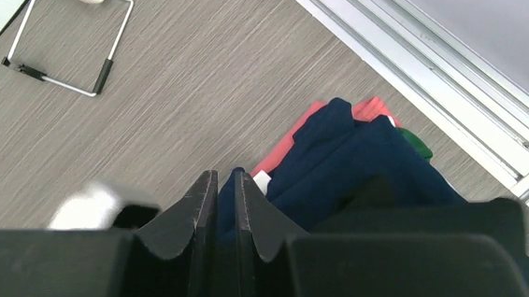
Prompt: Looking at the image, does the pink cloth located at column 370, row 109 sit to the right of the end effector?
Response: Yes

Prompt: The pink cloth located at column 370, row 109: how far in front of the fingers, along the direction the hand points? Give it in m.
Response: 0.193 m

